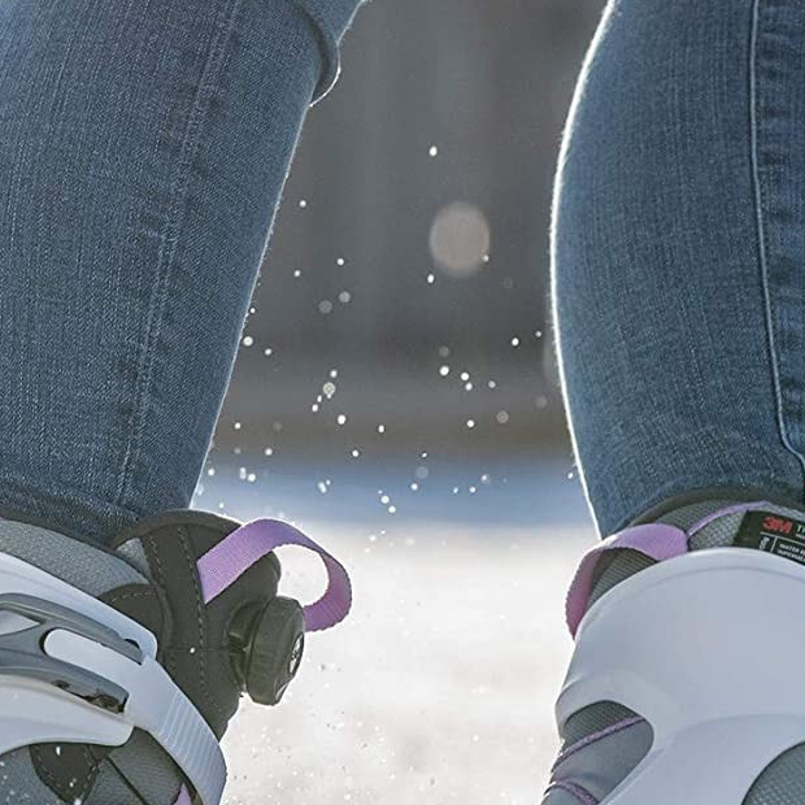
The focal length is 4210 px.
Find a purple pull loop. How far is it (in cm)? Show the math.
Location: (262, 545)
Opposite edges: (212, 545), (351, 592)
Size in the image = √((351 − 212)² + (592 − 545)²) = 147 px
Real size ≈ 4.7 cm
Distance from the camera = focal length × real size / size in the image = 4210 × 4.7 / 147 = 134.6 cm
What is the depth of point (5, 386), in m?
1.34
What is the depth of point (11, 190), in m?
1.36
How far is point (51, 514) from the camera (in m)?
1.34
